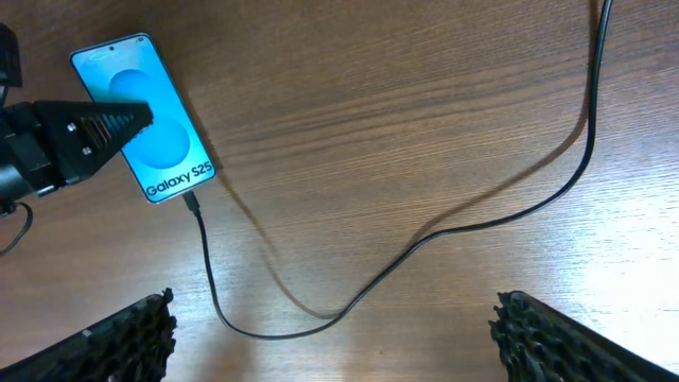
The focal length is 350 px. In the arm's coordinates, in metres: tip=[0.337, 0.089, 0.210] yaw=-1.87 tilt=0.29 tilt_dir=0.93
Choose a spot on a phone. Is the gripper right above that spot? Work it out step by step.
Phone: pixel (119, 67)
Where the gripper would land: (406, 151)
Error right in the image ≈ -0.262 m
Error up in the image ≈ 0.068 m
Image right, in the arm's axes = (cos(yaw), sin(yaw)) = (cos(-1.87), sin(-1.87)) = (-0.295, -0.956)
Image up, in the arm's axes = (-sin(yaw), cos(yaw)) = (0.956, -0.295)
Move = error right * image right + error up * image up = -0.262 * (-0.295, -0.956) + 0.068 * (0.956, -0.295) = (0.142, 0.230) m
Goal = tip + move = (0.337, 0.089) + (0.142, 0.230) = (0.479, 0.319) m
Distance to move = sqrt(0.142^2 + 0.230^2) = 0.270 m
Lined up (within 0.02 m)? 0.270 >= 0.02, so no
